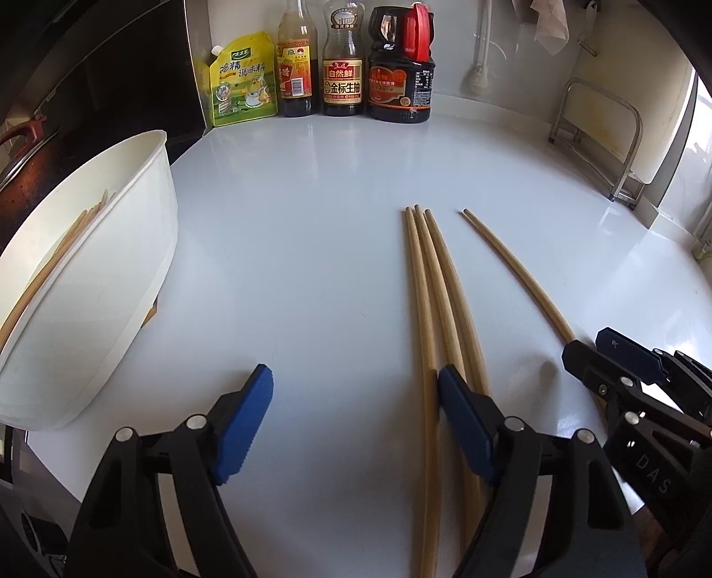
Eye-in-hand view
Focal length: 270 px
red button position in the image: Not in view
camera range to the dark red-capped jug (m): 0.278
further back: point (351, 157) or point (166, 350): point (351, 157)
